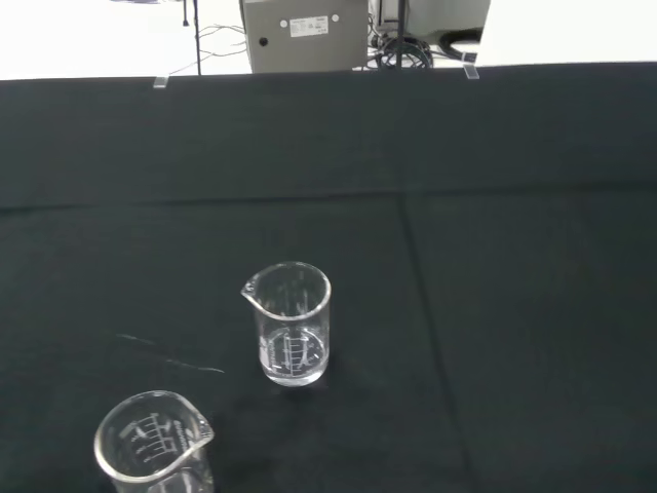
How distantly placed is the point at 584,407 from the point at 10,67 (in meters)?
2.764

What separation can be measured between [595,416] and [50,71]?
2.651m

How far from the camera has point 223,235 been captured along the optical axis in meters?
0.730

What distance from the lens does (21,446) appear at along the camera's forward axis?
1.741 ft

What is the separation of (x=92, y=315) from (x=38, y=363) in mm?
68

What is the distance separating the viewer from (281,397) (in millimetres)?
563

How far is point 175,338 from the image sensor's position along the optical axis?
0.615m

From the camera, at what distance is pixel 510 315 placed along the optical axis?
0.635 m

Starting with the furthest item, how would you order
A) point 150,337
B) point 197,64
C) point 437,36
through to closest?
point 437,36 > point 197,64 > point 150,337

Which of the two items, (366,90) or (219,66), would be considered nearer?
(366,90)

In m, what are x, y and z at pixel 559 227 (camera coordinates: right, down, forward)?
(0.268, -0.024, 0.739)

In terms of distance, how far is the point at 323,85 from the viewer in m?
1.002

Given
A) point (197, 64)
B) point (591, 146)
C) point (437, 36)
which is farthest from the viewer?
point (437, 36)

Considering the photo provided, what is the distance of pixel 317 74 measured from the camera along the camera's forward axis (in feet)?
3.375

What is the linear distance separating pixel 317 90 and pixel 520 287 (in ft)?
1.593

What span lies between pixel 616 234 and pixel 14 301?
2.174 feet

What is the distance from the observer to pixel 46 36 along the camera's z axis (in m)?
2.879

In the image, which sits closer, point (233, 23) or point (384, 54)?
point (384, 54)

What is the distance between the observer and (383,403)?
0.560 meters

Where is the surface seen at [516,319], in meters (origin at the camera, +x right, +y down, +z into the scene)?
(0.186, 0.073, 0.632)

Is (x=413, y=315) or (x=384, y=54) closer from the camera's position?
(x=413, y=315)

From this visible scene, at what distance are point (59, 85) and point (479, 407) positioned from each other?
82.0cm

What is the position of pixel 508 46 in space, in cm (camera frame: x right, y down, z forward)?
(52.4, -59.4, 186.8)
